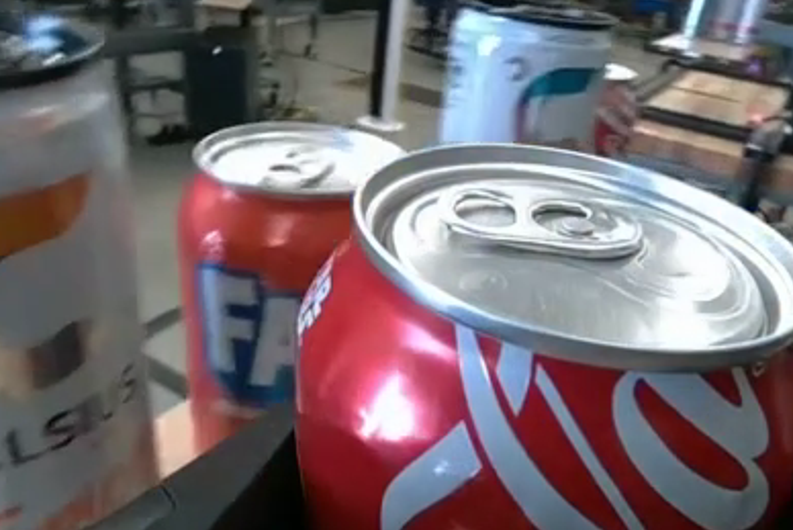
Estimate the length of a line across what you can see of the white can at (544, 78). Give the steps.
True size ≈ 5.4 cm
Edge pixels: (447, 66), (599, 86)
Apparent size = sqrt((599 - 447)^2 + (86 - 66)^2) = 153 px
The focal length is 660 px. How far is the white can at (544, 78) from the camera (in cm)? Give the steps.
Depth = focal length * true size / apparent size = 660 * 5.4 / 153 = 23.3 cm
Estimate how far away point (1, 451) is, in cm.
10.5
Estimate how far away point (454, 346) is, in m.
0.066
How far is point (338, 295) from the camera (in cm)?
7.7
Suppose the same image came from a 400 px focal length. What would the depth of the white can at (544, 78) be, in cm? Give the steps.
Depth = focal length * true size / apparent size = 400 * 5.4 / 153 = 14.1 cm
